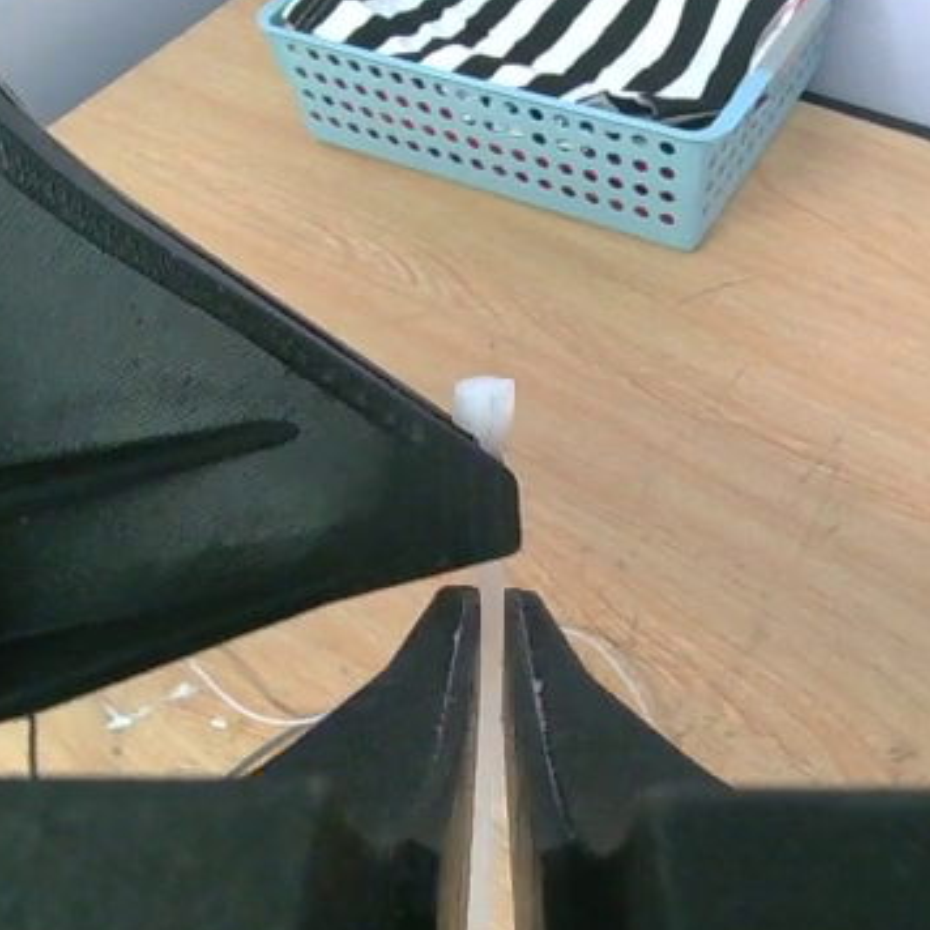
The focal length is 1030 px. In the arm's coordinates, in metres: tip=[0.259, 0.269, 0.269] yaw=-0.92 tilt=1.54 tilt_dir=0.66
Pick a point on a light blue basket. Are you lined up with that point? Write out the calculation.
Light blue basket: at (651, 181)
Where the gripper would land if lowered straight down: (481, 613)
Gap right in the picture ≈ 0.041 m
Gap up in the picture ≈ 0.371 m
Picture right, in the arm's axes = (cos(yaw), sin(yaw)) = (cos(-0.92), sin(-0.92)) = (0.606, -0.796)
Picture up, in the arm's axes = (-sin(yaw), cos(yaw)) = (0.796, 0.606)
Move = gap right × picture right + gap up × picture up = 0.041 × (0.606, -0.796) + 0.371 × (0.796, 0.606) = (0.320, 0.192) m
New position = tip + move = (0.259, 0.269) + (0.320, 0.192) = (0.579, 0.461) m
Length of the move = √(0.320² + 0.192²) = 0.373 m
Lined up (within 0.02 m)? 0.373 ≥ 0.02, so no
